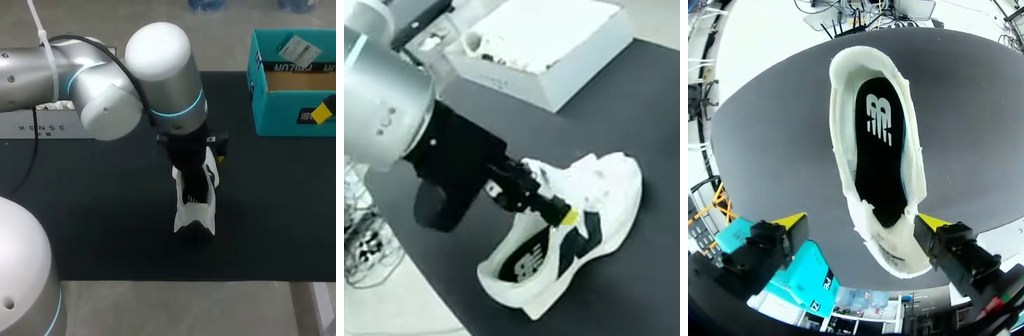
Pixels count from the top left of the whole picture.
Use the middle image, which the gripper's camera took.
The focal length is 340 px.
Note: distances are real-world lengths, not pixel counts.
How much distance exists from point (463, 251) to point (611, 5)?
0.617m

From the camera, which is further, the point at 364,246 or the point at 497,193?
the point at 364,246

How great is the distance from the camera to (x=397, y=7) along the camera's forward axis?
1.934 metres

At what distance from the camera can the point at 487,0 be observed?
3.439 m

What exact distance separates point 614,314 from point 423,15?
1668mm

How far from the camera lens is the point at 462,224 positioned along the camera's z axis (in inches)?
24.29

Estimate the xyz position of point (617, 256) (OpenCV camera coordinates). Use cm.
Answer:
(15.4, 12.4, 45.9)

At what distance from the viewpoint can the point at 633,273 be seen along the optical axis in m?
0.434

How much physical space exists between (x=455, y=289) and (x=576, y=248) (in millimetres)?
237

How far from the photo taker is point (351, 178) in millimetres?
2250

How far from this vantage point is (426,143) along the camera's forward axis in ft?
0.905

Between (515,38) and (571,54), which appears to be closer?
(571,54)

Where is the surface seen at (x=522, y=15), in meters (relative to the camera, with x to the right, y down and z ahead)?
(0.022, -0.419, 0.844)

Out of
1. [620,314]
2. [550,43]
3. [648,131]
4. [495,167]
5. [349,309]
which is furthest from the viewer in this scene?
[349,309]

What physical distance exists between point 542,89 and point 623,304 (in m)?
0.420

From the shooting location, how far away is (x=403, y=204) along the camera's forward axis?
28.52 inches

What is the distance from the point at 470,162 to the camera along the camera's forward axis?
0.970 feet

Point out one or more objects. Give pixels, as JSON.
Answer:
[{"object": "shoe", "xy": [553, 235]}]
